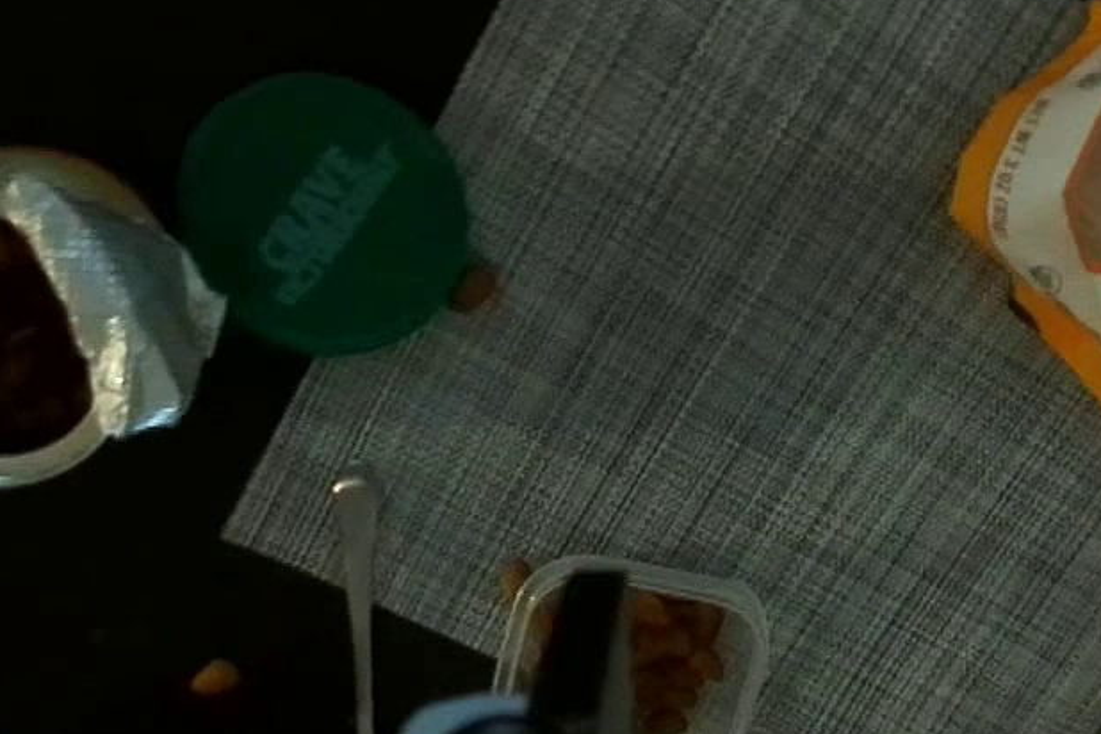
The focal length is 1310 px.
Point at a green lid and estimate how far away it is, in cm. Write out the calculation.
Pixel: (323, 212)
Edge pixels: (240, 91), (408, 332)
Apparent span = sqrt((408 - 240)^2 + (332 - 91)^2) = 294 px
Actual span: about 8.7 cm
Depth = focal length * actual span / apparent span = 1310 * 8.7 / 294 = 38.8 cm
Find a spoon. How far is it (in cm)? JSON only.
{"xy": [355, 492], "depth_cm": 44.7}
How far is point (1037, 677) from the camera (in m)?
0.519
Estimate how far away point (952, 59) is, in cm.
42.3
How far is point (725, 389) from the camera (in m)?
0.455
